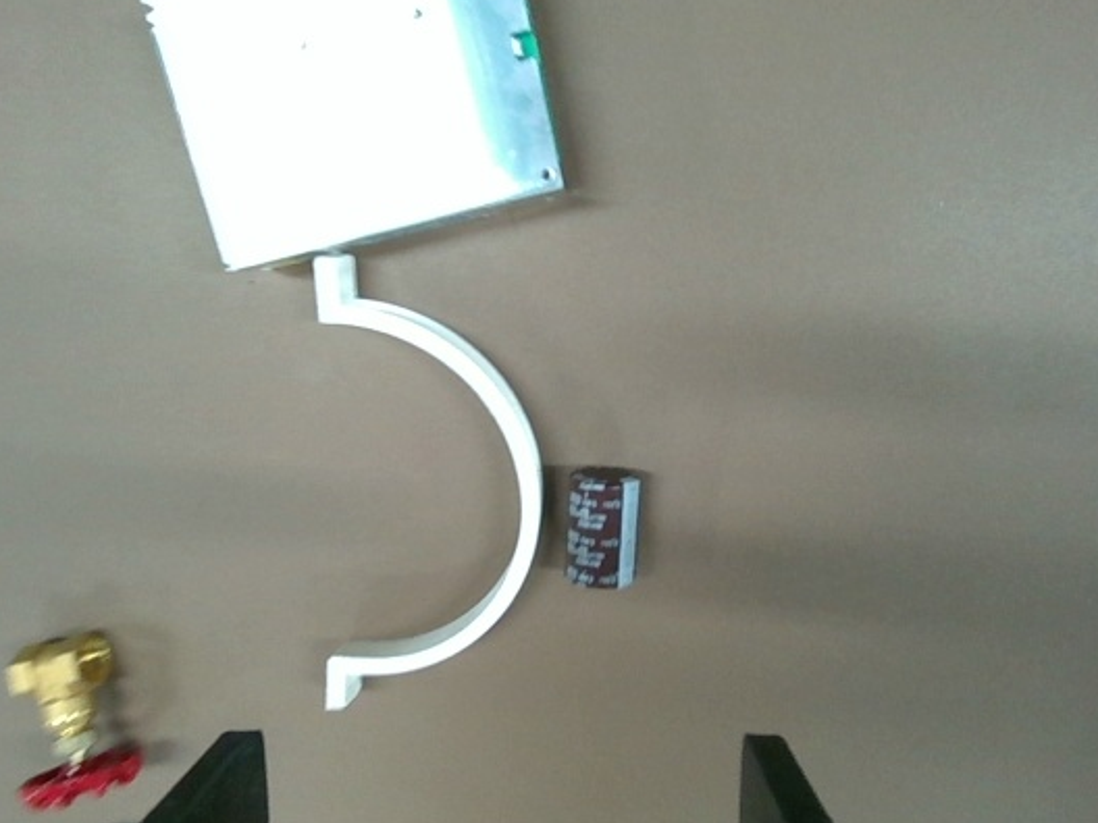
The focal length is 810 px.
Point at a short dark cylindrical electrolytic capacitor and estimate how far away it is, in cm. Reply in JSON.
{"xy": [606, 526], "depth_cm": 32.7}
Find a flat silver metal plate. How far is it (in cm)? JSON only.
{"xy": [360, 104], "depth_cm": 28.2}
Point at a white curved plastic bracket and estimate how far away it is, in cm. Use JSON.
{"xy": [529, 474], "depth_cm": 32.8}
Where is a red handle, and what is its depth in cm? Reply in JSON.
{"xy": [84, 778], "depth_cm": 37.2}
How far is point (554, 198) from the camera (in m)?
0.322
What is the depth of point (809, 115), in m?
0.308
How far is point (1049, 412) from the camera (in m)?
0.333
